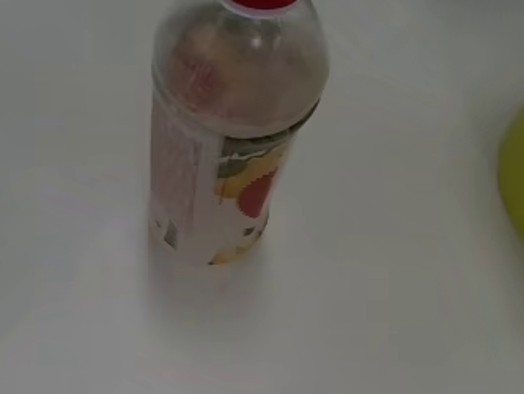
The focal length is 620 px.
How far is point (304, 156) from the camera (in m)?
0.39
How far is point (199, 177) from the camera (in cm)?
26.0
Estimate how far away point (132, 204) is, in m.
0.37
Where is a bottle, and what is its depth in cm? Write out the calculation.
Location: (233, 74)
Endpoints: (153, 69), (326, 74)
Size in the image = √((326 − 153)² + (74 − 69)²) = 173 px
Physical size ≈ 6.3 cm
Distance = focal length × physical size / size in the image = 620 × 6.3 / 173 = 22.6 cm
